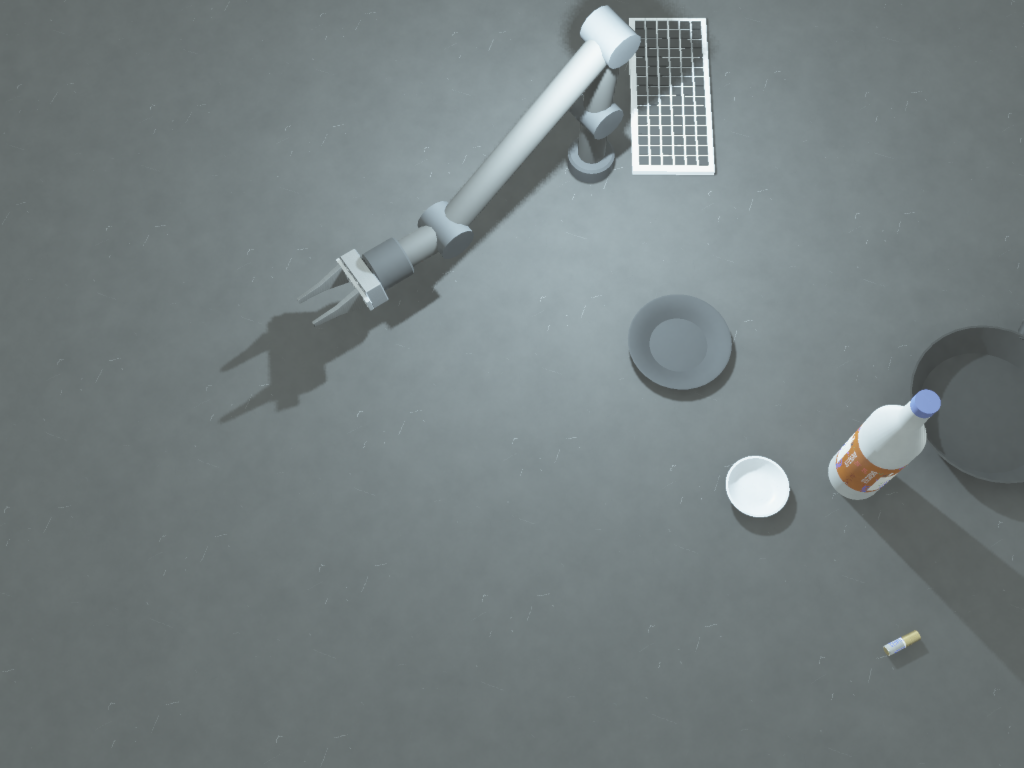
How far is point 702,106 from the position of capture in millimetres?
1768

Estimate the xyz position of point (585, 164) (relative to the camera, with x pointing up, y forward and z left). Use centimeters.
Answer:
(34.5, 171.0, -11.6)

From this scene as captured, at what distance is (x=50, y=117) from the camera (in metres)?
1.793

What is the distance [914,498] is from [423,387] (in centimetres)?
72.5

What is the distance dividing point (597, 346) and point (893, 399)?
1.449 feet

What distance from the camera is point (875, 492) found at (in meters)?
1.533

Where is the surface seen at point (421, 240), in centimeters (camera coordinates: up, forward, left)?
(20.3, 153.5, 12.8)

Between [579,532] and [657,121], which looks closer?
[579,532]

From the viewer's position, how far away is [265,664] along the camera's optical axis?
4.826 ft

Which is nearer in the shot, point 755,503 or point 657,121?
point 755,503

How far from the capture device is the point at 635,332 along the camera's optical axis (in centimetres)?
162.7

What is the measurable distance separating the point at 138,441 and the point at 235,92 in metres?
0.616

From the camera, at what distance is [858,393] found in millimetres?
1604

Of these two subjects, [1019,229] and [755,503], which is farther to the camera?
[1019,229]

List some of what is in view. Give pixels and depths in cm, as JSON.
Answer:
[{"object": "keyboard", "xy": [671, 98], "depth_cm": 177.8}, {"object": "bottle", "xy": [882, 446], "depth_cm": 136.7}]

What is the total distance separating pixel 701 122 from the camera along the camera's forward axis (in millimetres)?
1757

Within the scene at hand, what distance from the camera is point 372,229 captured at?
5.614 ft

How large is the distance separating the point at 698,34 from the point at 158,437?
108.7cm
